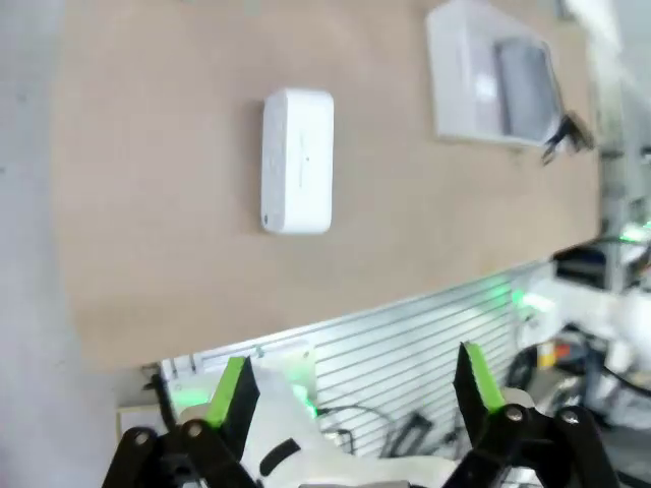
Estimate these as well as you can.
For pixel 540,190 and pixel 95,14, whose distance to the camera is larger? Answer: pixel 540,190
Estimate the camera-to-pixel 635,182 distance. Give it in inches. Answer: 54.8
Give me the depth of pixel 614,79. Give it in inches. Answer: 54.0
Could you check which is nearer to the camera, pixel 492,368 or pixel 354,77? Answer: pixel 354,77
